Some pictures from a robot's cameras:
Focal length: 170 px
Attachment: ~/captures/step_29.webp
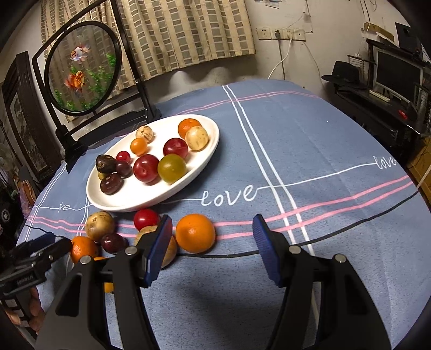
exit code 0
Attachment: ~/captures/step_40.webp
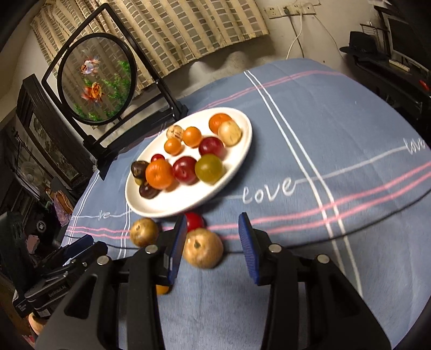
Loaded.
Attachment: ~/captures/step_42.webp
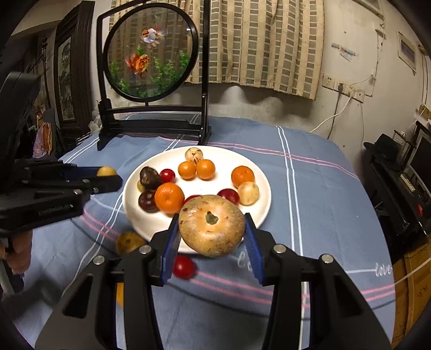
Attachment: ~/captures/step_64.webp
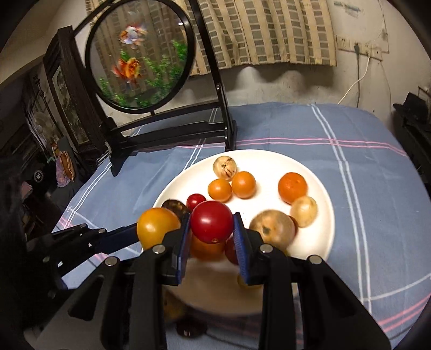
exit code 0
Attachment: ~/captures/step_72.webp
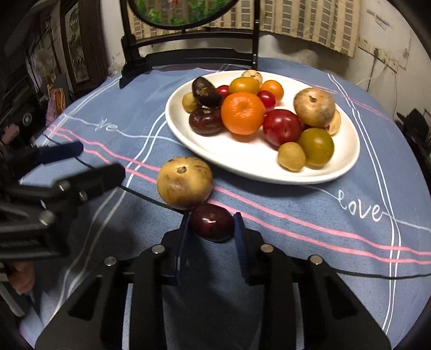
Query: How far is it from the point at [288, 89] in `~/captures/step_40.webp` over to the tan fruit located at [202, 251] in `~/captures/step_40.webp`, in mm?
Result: 335 millimeters
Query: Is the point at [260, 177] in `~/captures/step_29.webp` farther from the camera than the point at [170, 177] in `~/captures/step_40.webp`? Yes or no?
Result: no
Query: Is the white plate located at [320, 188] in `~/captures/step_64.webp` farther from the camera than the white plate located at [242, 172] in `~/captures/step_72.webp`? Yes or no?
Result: yes
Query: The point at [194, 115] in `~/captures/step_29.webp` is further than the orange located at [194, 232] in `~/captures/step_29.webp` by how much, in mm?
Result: 184 millimeters
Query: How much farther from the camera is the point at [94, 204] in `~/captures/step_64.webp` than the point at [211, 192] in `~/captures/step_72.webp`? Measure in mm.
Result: 209 millimeters
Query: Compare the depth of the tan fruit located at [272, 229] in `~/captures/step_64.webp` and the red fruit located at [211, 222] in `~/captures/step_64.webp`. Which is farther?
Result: the tan fruit
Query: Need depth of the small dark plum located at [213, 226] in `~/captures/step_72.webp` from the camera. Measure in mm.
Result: 106 millimeters
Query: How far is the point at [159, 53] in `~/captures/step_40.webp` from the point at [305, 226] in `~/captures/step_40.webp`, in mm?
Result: 993 millimeters
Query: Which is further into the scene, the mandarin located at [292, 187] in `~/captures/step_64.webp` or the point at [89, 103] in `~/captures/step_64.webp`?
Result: the point at [89, 103] in `~/captures/step_64.webp`
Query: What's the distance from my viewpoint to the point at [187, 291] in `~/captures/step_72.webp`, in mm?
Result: 97 millimeters
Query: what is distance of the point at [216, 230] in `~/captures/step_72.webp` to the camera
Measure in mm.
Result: 107 millimeters
